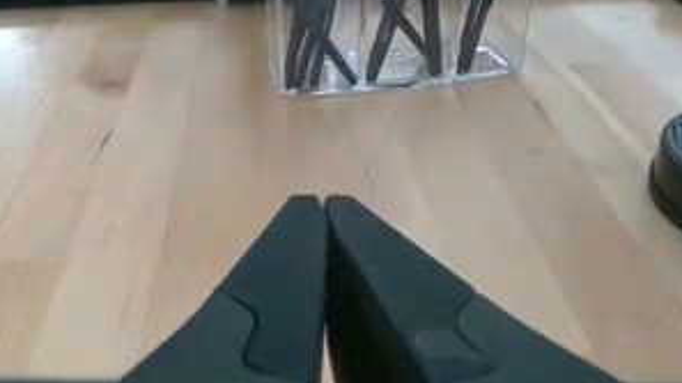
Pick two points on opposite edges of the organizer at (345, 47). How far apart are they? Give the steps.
Actual span ≈ 20.2 cm
Edges: (267, 40), (526, 20)
Span in pixels = √((526 - 267)² + (40 - 20)²) = 260 px
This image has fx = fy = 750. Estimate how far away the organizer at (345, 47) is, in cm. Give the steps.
Distance from the camera = focal length × actual span / span in pixels = 750 × 20.2 / 260 = 58.3 cm
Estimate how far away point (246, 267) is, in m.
0.081
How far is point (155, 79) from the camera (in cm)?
57.6
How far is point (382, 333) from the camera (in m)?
0.074
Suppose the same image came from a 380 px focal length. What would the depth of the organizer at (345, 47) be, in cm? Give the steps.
Distance from the camera = focal length × actual span / span in pixels = 380 × 20.2 / 260 = 29.5 cm
